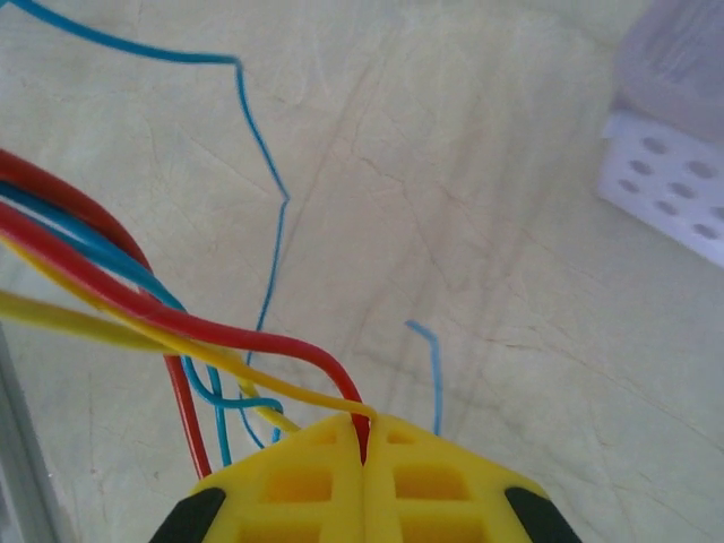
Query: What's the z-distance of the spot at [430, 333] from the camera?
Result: approximately 7.7 inches
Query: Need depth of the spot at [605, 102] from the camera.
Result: approximately 8.0 inches
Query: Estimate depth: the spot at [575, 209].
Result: approximately 7.6 inches
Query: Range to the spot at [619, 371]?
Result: approximately 6.8 inches
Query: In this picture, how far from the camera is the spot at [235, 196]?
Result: approximately 9.7 inches
